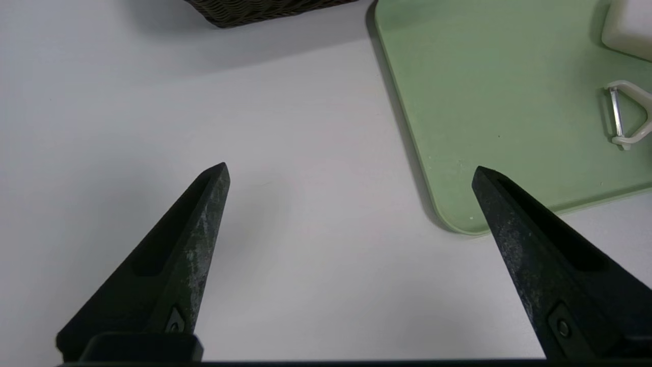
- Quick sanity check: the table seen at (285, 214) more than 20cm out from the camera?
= yep
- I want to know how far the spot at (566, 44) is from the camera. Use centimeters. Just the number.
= 34.6
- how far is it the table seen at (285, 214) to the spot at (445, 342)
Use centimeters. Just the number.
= 18.1
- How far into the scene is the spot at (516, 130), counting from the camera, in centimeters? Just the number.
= 32.4
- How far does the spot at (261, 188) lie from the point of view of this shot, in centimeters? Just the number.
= 31.4
